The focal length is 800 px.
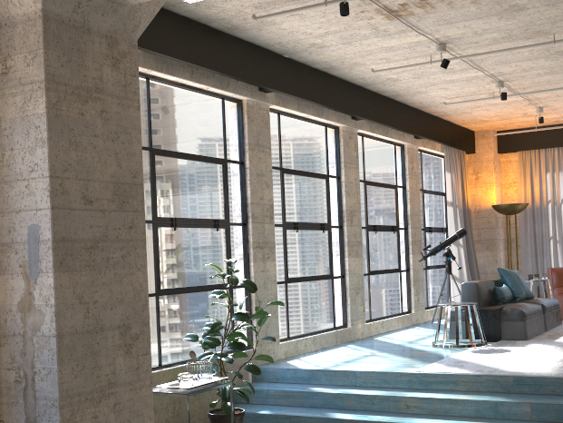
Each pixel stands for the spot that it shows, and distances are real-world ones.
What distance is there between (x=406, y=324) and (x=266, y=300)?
3960 mm

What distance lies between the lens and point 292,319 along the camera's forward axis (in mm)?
8911

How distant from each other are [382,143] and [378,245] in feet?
4.82

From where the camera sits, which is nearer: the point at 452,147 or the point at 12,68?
the point at 12,68

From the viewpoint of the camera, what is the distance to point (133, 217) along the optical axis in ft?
18.8

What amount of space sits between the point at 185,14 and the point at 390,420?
3.85 m

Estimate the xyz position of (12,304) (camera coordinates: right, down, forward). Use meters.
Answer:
(-1.75, 0.61, 5.22)

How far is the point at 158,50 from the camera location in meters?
6.71

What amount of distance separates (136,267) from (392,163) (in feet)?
21.9

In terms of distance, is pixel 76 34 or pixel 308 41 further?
pixel 308 41

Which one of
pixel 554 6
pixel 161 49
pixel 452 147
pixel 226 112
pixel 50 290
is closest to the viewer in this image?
pixel 50 290

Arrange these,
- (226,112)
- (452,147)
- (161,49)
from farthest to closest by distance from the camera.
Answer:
(452,147), (226,112), (161,49)

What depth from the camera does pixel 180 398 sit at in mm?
6966

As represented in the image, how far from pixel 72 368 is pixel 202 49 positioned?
10.9ft

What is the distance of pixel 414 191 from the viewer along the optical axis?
40.3 ft

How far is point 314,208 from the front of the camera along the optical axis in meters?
9.54

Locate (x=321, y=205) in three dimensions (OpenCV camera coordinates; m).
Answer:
(0.48, -0.07, 9.71)

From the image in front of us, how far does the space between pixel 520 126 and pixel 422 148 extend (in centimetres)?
260

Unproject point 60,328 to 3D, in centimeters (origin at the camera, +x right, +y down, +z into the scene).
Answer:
(-140, 74, 504)

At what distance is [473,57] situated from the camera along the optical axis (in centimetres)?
903

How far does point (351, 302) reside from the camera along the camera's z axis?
398 inches

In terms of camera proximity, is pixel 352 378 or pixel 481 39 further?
pixel 481 39

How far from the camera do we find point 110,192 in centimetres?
554
